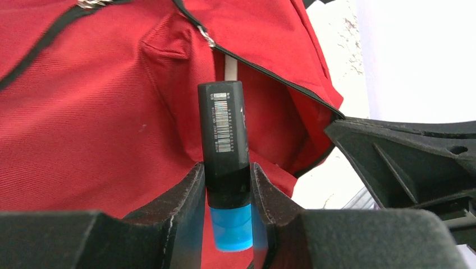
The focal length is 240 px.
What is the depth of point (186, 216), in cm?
7.7
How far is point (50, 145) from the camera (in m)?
0.137
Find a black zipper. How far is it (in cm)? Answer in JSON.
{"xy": [63, 22], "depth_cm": 14.3}
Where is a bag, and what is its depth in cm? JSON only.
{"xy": [108, 61], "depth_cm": 15.2}
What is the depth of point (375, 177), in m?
0.190
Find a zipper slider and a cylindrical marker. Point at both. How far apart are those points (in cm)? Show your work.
Zipper slider: pixel (212, 44), depth ≈ 16.7 cm
Cylindrical marker: pixel (220, 94), depth ≈ 12.7 cm
Gap across the image ≈ 4.3 cm
Depth gap = 16.7 − 12.7 = 4.0 cm
Distance = √(gap across the image² + depth gap²) = √(4.3² + 4.0²) = 5.9 cm
